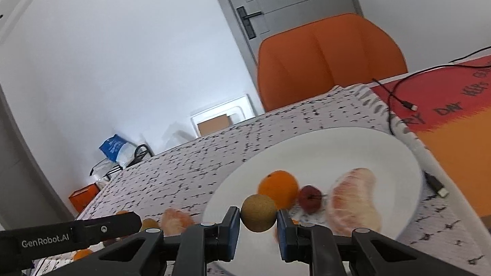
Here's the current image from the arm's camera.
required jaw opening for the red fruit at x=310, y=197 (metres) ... 0.025
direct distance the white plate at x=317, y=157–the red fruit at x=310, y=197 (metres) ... 0.074
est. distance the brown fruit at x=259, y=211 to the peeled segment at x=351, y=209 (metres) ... 0.105
